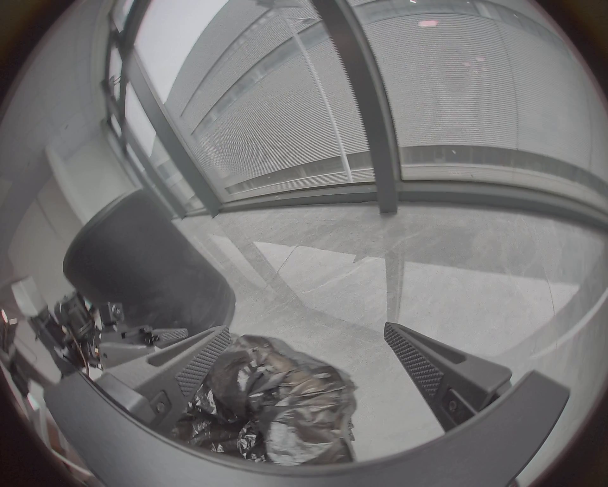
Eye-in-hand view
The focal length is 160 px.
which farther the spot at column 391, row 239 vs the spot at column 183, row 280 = the spot at column 391, row 239
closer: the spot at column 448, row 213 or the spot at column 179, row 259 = the spot at column 179, row 259
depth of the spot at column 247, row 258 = 27.7 inches
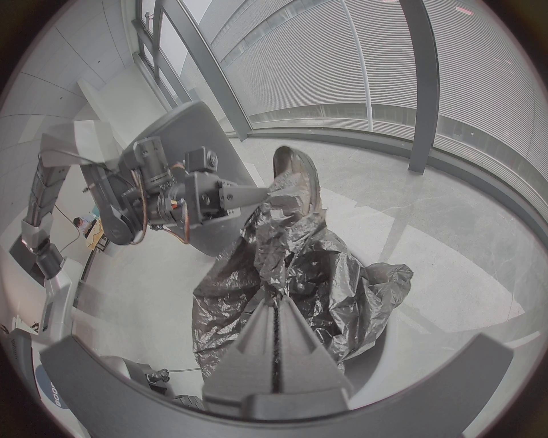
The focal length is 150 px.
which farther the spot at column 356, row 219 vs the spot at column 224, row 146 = the spot at column 356, row 219
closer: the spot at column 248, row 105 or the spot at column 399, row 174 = the spot at column 399, row 174
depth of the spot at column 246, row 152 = 45.2 inches
